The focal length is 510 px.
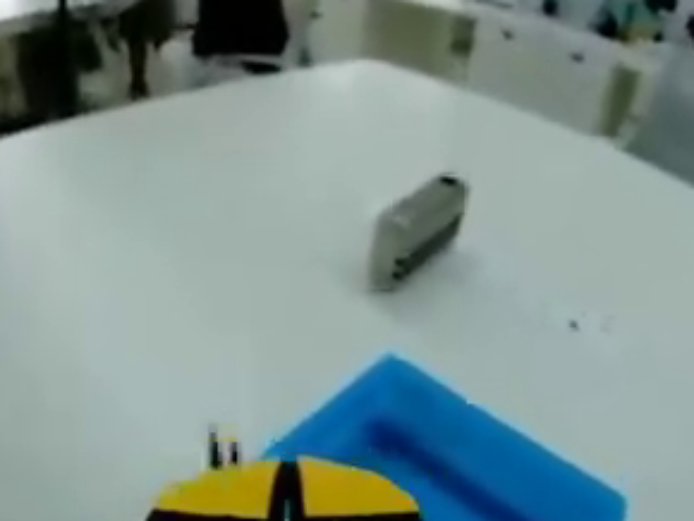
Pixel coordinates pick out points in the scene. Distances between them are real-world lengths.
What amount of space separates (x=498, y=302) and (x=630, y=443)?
174 mm

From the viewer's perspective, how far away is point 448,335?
1.293 ft

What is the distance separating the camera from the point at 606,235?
22.06 inches

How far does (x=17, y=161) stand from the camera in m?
0.533

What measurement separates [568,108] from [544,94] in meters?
0.146

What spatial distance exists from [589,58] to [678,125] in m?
1.142

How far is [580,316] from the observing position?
43.2 centimetres

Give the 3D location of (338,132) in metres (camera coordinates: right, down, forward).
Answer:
(-0.010, -0.181, 0.705)

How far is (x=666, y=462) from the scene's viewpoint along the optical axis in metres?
0.301

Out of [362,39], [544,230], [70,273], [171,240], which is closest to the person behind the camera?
[70,273]

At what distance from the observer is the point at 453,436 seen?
28.5 cm

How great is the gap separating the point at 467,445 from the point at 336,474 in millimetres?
203

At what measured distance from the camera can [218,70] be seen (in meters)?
1.713

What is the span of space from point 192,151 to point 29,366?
0.372 m

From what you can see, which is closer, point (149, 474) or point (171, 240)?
point (149, 474)

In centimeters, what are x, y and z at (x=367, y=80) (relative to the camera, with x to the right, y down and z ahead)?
(4.5, -35.2, 95.2)

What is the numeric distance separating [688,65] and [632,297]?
1082mm

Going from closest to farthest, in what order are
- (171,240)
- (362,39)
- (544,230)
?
1. (171,240)
2. (544,230)
3. (362,39)

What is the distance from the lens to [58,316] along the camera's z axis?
1.131ft

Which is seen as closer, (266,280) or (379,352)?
(379,352)

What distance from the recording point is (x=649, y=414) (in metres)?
0.339

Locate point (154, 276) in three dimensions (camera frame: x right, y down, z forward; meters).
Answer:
(-0.160, 0.015, 0.403)

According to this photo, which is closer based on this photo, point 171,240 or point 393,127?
point 171,240
